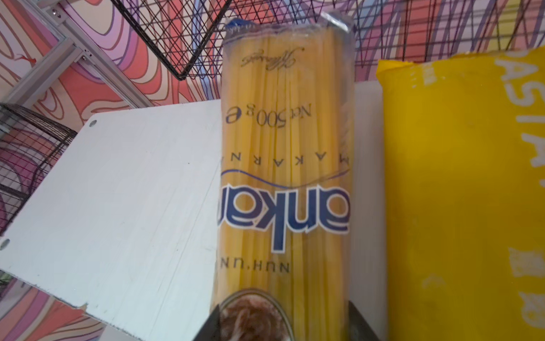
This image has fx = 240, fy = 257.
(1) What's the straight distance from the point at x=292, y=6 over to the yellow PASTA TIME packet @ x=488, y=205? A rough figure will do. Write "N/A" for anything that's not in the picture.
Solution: It comes to 0.35 metres.
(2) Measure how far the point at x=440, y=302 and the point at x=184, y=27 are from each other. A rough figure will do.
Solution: Roughly 0.51 metres in a straight line.
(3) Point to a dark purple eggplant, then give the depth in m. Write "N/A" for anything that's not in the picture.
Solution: N/A
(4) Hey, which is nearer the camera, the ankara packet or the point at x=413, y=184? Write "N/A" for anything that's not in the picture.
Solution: I'd say the ankara packet.
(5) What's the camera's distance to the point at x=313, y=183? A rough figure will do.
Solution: 0.08 metres.
